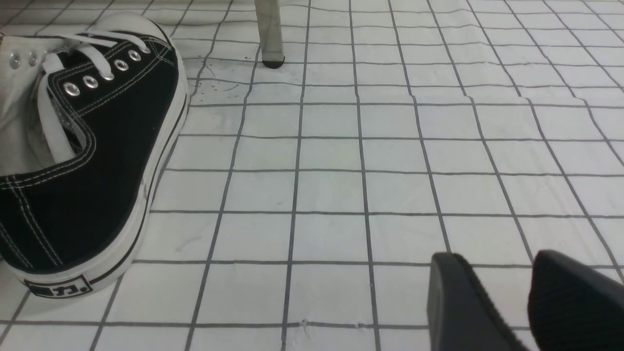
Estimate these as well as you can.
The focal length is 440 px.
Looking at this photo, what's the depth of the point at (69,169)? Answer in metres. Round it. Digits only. 0.26
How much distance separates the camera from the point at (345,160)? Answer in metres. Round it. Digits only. 0.38
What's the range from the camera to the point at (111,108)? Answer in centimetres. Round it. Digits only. 31
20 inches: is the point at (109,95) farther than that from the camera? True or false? false
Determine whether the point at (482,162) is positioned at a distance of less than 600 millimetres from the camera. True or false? true
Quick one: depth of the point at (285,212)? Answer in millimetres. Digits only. 338
